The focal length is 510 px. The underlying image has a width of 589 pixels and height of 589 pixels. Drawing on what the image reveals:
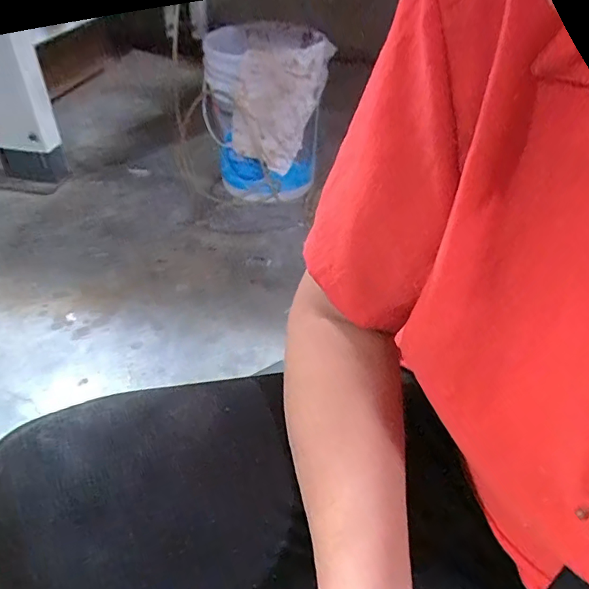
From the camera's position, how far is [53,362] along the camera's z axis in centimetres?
93.0

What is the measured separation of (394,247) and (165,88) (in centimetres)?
167.4

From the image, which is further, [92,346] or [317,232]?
[92,346]

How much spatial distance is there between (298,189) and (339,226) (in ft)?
3.54

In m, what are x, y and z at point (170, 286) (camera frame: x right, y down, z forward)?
(-0.274, -0.018, 1.132)

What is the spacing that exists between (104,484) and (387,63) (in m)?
0.27

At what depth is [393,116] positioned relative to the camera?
241 mm

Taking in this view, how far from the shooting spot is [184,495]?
0.30m

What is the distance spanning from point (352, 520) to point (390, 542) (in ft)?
0.08

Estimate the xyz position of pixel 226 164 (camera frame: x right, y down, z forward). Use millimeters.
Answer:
(-182, -347, 1360)

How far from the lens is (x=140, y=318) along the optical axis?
1036 mm

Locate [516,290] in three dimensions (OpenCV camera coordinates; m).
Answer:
(0.103, -0.002, 0.237)

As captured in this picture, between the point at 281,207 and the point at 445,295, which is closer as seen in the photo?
the point at 445,295

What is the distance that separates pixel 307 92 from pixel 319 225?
3.100 ft

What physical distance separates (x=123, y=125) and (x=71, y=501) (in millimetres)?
1508

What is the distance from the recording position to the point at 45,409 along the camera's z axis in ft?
2.86

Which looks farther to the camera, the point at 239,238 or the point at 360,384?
the point at 239,238

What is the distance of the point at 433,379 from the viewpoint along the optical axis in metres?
0.30

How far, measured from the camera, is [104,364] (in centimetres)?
94.5

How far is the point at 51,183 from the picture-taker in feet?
4.78

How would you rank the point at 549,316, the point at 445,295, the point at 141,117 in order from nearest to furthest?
the point at 549,316
the point at 445,295
the point at 141,117

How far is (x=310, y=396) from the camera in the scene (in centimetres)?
33.1

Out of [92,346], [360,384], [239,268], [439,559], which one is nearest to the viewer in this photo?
[360,384]
